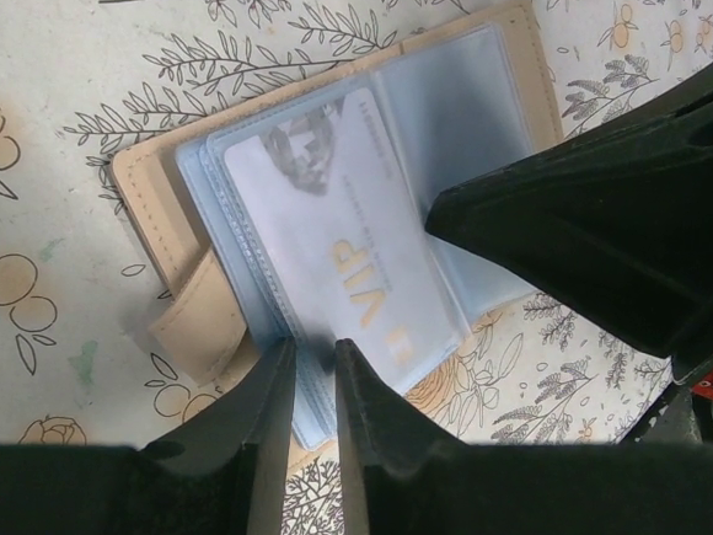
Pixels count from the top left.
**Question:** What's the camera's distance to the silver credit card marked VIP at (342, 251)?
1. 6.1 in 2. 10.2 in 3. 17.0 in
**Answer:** 1.

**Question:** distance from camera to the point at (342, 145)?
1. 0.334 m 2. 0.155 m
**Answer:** 2.

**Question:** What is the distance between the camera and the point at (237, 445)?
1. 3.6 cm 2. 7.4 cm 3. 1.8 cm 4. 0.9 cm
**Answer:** 2.

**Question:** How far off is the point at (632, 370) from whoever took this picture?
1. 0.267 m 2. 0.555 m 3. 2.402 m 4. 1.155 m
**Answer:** 1.

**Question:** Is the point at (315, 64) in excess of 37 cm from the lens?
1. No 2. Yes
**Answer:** 1.

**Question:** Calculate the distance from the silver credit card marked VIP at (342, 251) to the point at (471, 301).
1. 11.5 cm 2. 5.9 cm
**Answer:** 2.

